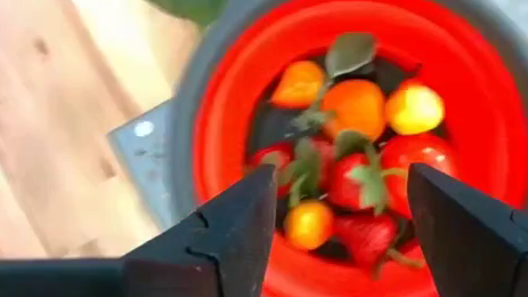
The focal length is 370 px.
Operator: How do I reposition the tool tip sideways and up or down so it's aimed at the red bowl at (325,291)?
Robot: Left by 0.5 cm; down by 10.0 cm.
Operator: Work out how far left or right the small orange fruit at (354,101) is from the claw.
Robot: Right by 1.3 cm.
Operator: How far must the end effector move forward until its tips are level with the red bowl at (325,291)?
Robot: 5.8 cm.
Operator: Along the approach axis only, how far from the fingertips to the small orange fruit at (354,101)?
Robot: 12.1 cm.
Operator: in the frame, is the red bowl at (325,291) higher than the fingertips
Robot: No.
